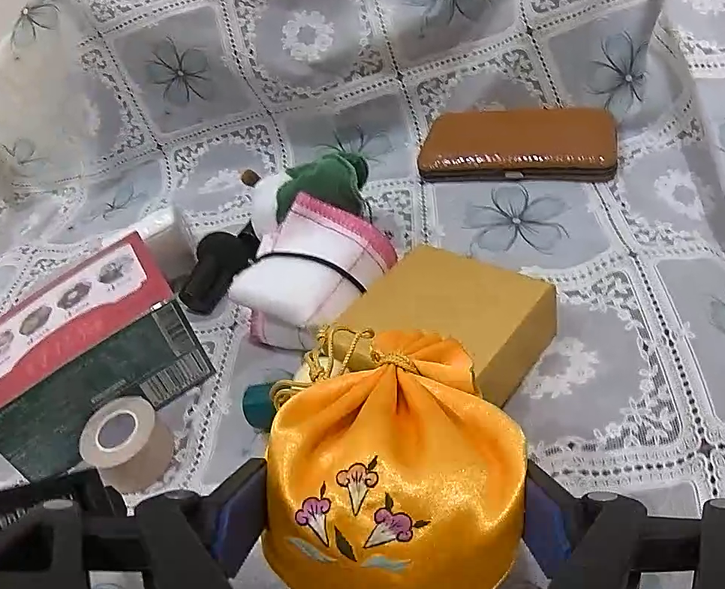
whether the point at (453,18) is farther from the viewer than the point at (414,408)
yes
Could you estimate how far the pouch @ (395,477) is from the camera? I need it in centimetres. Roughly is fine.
11 cm
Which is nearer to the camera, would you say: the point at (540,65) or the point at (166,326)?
the point at (166,326)
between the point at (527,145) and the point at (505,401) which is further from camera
the point at (527,145)
